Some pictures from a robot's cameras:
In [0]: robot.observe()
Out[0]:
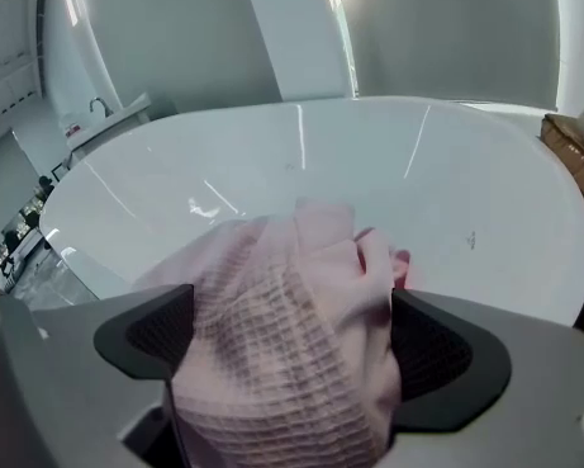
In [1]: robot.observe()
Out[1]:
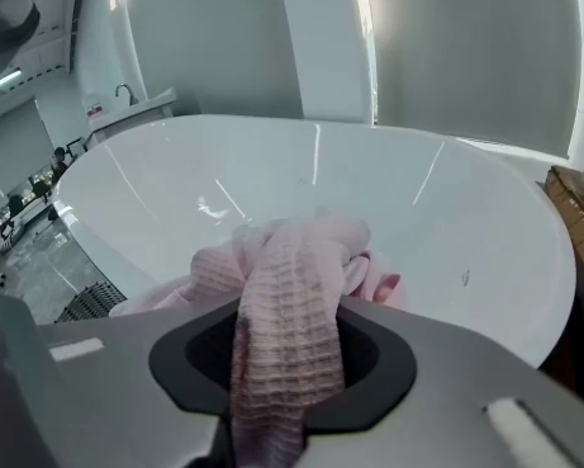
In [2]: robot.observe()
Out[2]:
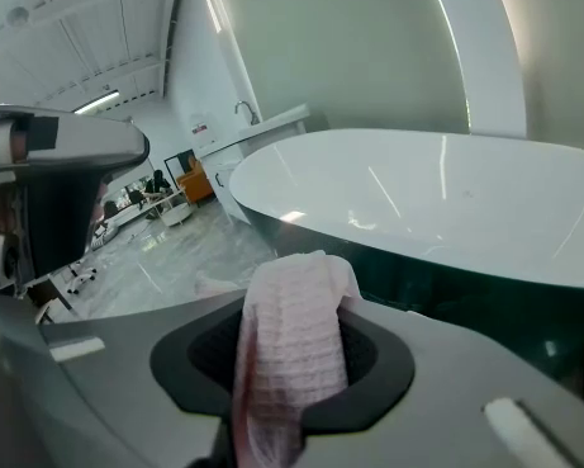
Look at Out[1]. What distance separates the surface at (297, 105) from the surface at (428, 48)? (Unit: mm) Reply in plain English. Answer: The distance is about 539 millimeters.
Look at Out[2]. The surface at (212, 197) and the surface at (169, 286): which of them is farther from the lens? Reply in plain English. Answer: The surface at (212, 197) is more distant.
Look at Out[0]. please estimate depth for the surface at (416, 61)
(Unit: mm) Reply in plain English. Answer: Its depth is about 391 millimeters.
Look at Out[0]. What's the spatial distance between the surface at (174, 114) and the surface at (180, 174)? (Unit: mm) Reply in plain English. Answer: They're about 576 millimeters apart.
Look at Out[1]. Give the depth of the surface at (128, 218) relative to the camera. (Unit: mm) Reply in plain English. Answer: Looks like 622 millimeters.
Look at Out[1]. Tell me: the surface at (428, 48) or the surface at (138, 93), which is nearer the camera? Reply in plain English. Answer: The surface at (428, 48), by the look of it.
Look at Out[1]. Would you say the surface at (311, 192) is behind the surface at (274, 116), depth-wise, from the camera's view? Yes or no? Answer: no
